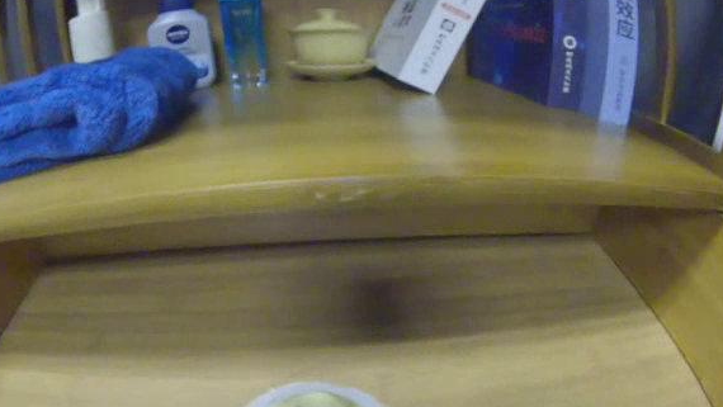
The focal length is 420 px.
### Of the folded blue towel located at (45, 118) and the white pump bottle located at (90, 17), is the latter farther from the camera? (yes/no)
Yes.

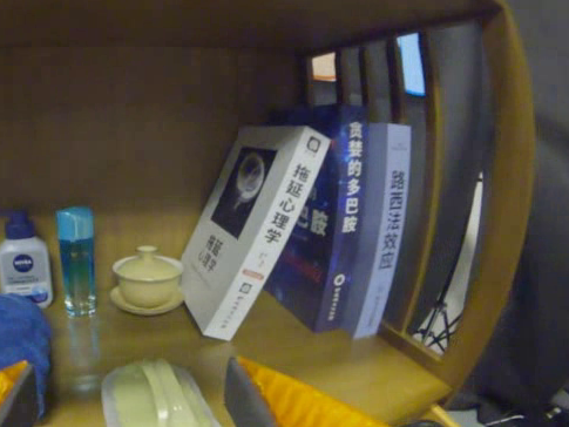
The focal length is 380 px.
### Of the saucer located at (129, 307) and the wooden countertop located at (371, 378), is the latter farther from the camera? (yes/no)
No.

